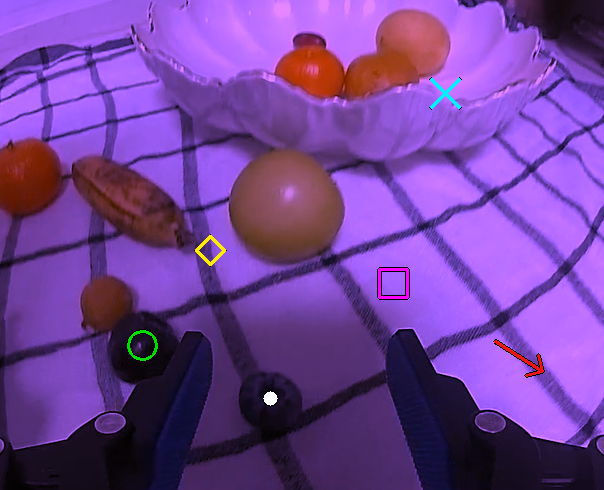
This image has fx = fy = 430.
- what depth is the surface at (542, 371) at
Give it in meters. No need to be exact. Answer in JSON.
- {"answer_m": 0.15}
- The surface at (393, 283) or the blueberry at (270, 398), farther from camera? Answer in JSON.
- {"answer": "surface at (393, 283)"}
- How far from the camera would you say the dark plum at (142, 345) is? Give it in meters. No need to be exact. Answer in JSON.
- {"answer_m": 0.14}
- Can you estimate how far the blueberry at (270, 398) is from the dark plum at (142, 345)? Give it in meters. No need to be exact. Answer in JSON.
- {"answer_m": 0.05}
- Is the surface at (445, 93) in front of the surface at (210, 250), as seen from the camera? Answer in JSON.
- {"answer": false}
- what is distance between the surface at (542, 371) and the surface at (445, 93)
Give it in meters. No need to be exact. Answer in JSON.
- {"answer_m": 0.23}
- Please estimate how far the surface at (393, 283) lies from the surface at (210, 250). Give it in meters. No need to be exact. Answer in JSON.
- {"answer_m": 0.08}
